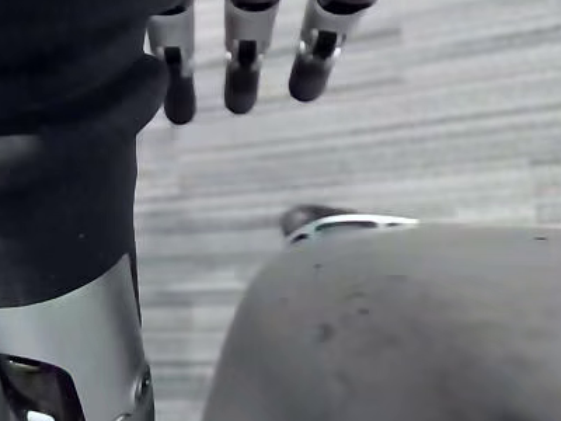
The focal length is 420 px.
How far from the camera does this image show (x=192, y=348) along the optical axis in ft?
1.983

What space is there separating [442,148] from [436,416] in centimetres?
50.7

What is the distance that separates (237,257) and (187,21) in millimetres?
499

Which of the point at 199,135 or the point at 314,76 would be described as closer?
the point at 314,76

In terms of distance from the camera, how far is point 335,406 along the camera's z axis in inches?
4.62

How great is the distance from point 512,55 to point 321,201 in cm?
29.6

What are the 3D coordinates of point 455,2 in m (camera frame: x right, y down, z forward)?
(0.226, -0.274, 0.569)

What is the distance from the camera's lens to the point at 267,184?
599 millimetres

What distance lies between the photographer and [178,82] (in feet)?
0.457

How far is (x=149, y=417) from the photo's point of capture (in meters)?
0.095

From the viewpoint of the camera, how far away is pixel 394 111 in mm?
577

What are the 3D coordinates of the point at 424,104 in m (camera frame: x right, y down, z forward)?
(0.185, -0.140, 0.572)

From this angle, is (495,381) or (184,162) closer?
(495,381)

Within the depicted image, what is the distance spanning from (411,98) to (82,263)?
573mm

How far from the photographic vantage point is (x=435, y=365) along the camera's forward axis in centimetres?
11.8

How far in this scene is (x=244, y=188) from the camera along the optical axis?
603mm

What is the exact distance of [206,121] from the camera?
0.616m

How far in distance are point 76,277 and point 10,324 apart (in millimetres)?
12

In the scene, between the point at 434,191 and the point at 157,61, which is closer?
the point at 157,61

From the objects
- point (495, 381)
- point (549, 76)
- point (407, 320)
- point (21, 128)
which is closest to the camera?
point (21, 128)

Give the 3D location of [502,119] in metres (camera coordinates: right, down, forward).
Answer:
(0.272, -0.114, 0.559)

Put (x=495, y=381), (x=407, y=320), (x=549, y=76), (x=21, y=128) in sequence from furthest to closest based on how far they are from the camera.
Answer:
1. (x=549, y=76)
2. (x=407, y=320)
3. (x=495, y=381)
4. (x=21, y=128)

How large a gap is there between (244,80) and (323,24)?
0.129ft
